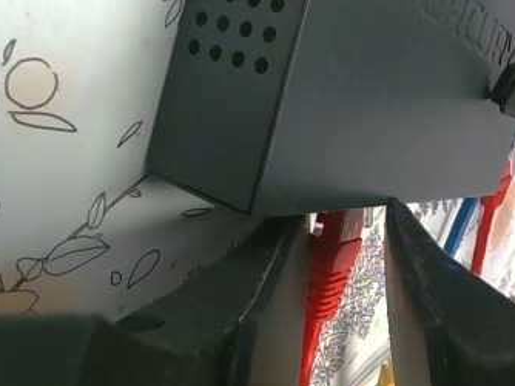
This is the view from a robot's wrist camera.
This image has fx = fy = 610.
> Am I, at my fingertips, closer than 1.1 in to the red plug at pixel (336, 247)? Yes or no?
yes
